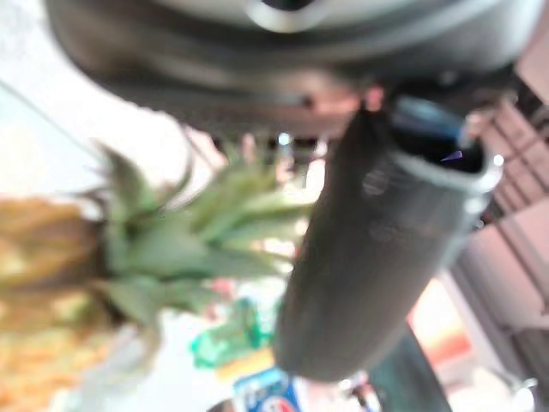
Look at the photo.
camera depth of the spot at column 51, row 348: 11.6cm
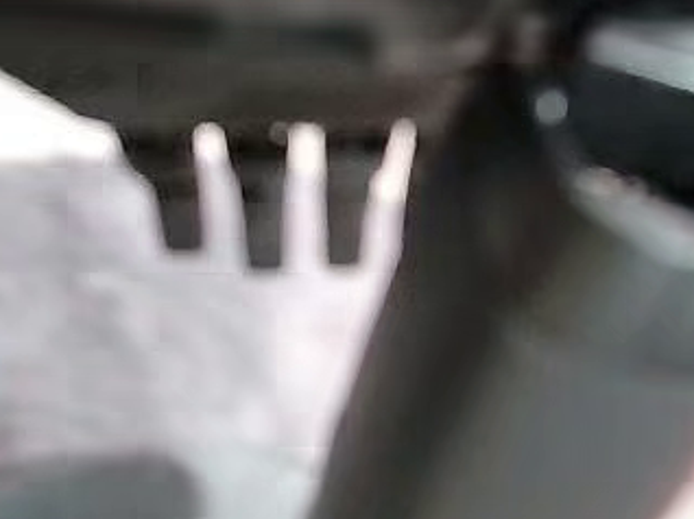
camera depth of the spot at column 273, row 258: 16.2cm
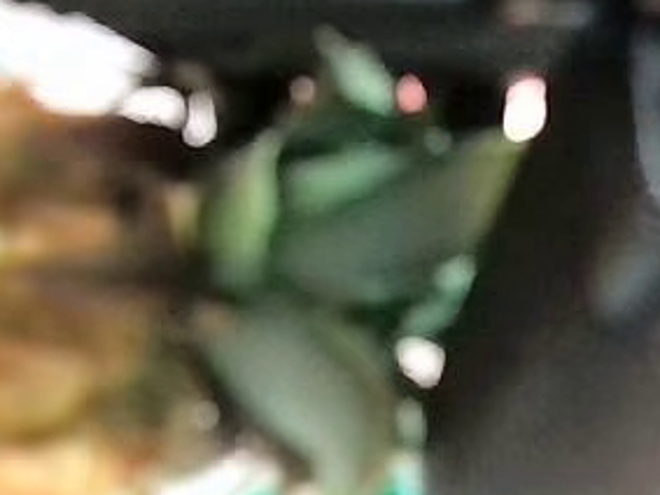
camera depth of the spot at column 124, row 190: 11.2cm
